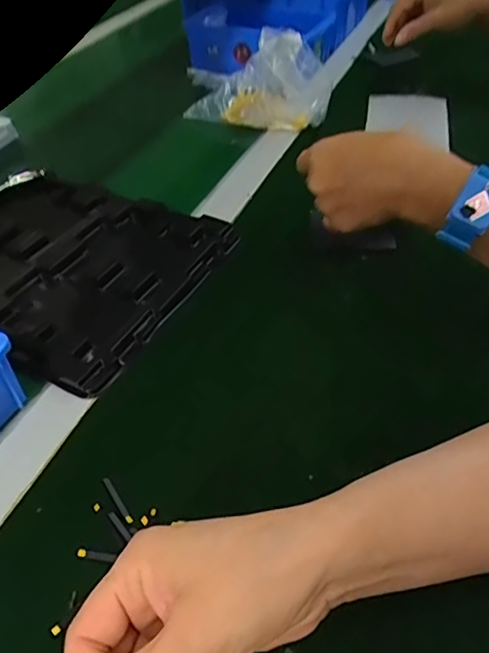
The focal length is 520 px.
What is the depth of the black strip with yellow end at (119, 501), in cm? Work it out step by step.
Edge pixels: (104, 478), (131, 524)
Actual size ~ 3.2 cm
Apparent size = sqrt((131 - 104)**2 + (524 - 478)**2) = 53 px
Distance from the camera = focal length * actual size / apparent size = 520 * 3.2 / 53 = 31.4 cm
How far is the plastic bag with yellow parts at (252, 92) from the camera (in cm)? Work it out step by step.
Edge pixels: (185, 112), (327, 111)
Actual size ~ 19.0 cm
Apparent size = sqrt((327 - 185)**2 + (112 - 111)**2) = 142 px
Distance from the camera = focal length * actual size / apparent size = 520 * 19.0 / 142 = 69.6 cm
